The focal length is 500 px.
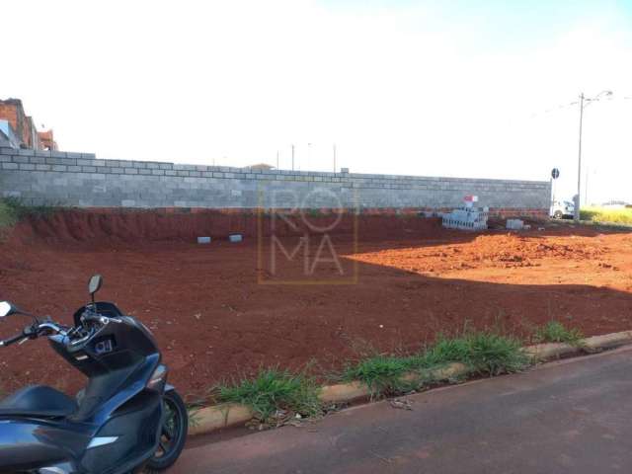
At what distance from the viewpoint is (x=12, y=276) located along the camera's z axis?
5848mm

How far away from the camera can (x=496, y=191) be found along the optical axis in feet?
65.1

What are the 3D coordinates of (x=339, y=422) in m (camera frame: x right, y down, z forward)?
(0.17, 1.40, 3.76)

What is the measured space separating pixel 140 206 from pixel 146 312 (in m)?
7.88

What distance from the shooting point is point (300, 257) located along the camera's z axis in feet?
34.6

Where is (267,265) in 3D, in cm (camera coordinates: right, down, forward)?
(-89, 51, 910)

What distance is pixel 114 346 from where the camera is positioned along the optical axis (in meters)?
2.67

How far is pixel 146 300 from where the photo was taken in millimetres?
5754

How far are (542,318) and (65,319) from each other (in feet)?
17.7

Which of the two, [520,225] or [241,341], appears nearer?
[241,341]

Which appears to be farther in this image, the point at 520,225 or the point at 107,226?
the point at 520,225

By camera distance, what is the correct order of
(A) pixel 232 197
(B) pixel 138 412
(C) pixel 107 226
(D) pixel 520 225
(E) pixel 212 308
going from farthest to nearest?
(D) pixel 520 225 > (A) pixel 232 197 > (C) pixel 107 226 > (E) pixel 212 308 > (B) pixel 138 412

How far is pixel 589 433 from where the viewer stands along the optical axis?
361 centimetres

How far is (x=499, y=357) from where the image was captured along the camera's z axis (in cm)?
486

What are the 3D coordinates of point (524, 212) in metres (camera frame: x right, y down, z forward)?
(8.77, -1.02, 20.95)

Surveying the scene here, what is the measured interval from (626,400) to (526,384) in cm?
78

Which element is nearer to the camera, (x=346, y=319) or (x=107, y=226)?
(x=346, y=319)

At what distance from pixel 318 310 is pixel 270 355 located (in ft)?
4.37

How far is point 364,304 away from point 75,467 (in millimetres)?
4280

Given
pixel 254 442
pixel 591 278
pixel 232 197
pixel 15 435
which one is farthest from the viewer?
pixel 232 197

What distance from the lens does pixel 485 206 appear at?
19594 mm

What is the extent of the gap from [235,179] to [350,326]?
923 cm

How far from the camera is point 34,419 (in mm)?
2326
